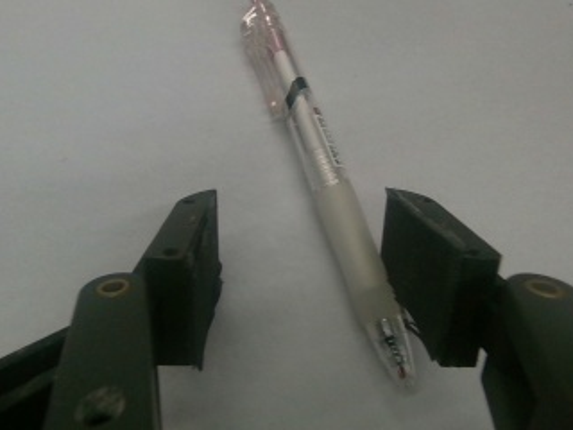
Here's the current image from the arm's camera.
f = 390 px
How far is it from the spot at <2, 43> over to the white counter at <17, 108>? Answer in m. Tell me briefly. distance from the spot at <2, 43> to the white counter at <17, 108> is roughly 0.037 m
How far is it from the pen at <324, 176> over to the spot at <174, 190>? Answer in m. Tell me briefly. distance from the pen at <324, 176> to the spot at <174, 190> is roughly 0.046 m
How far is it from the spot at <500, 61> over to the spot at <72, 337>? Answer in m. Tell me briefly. distance from the spot at <500, 61> to the spot at <72, 337> is roughly 0.174 m
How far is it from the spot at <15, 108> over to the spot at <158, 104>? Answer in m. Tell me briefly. distance from the spot at <15, 108> to the spot at <158, 104> is roughly 0.050 m
